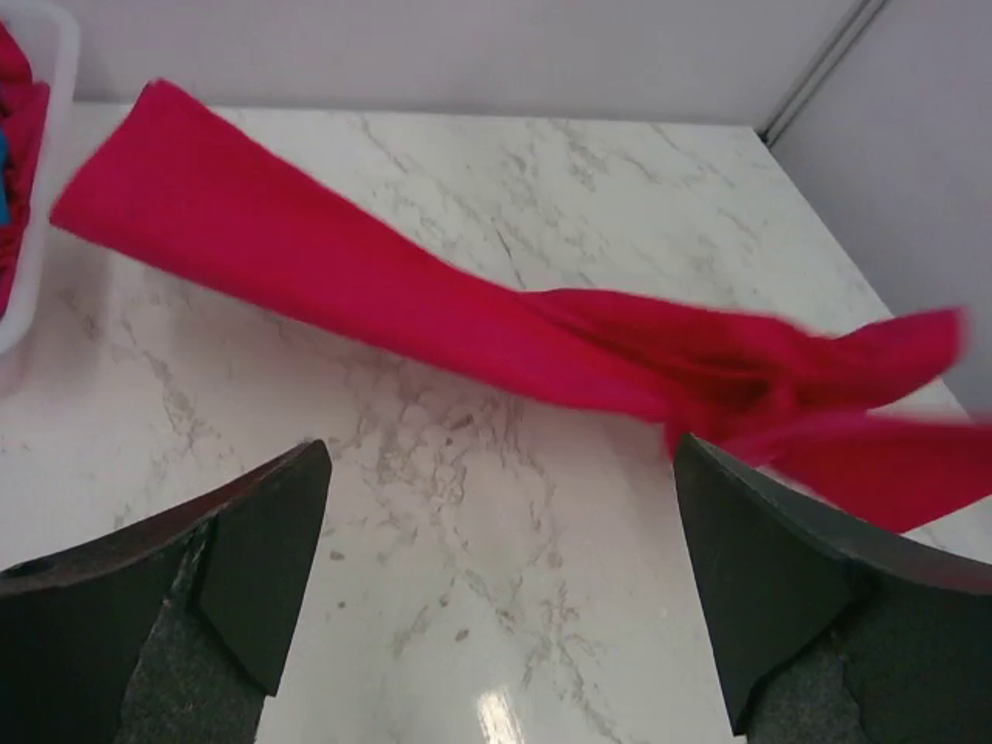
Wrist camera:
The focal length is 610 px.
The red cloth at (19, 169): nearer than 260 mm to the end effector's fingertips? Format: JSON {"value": false}
